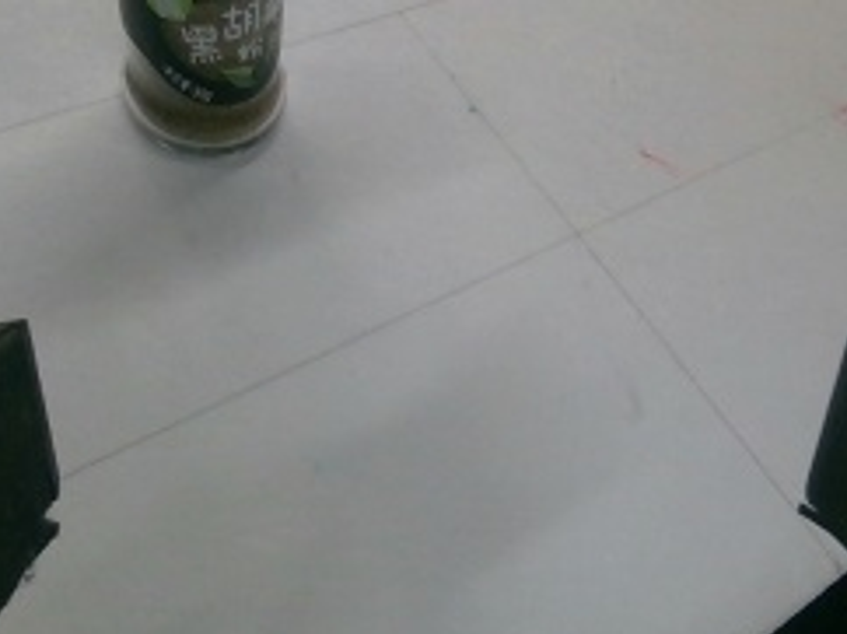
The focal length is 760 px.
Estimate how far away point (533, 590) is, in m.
0.164
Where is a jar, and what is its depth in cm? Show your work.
Position in the image: (204, 68)
Endpoints: (124, 75), (285, 75)
Size in pixels = 285 − 124 = 161 px
Actual size ≈ 3.9 cm
Distance from the camera = focal length × actual size / size in pixels = 760 × 3.9 / 161 = 18.4 cm
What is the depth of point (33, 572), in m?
0.148
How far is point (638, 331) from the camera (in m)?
0.198
